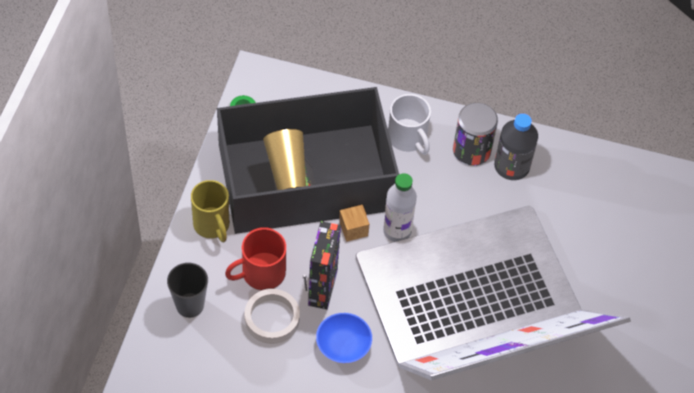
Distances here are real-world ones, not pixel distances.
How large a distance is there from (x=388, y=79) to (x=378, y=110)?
1.320 m

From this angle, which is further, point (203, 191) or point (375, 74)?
point (375, 74)

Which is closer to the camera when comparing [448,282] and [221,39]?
[448,282]

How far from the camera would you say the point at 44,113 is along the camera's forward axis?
8.969 feet

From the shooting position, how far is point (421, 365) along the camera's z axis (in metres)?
2.466

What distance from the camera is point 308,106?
9.016 feet

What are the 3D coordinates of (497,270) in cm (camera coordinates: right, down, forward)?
(27.1, 13.4, 266.8)

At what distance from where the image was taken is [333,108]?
2.768 meters

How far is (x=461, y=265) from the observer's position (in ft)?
8.765

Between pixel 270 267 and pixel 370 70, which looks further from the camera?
pixel 370 70

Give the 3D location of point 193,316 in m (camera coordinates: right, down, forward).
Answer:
(-0.270, 0.211, 2.601)

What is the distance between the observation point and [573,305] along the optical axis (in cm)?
263.7

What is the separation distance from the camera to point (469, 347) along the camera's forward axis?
2527 mm

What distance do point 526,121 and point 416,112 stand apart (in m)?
0.242

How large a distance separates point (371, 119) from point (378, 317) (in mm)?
414

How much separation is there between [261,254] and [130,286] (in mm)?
1066

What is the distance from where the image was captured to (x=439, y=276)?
265.8 cm
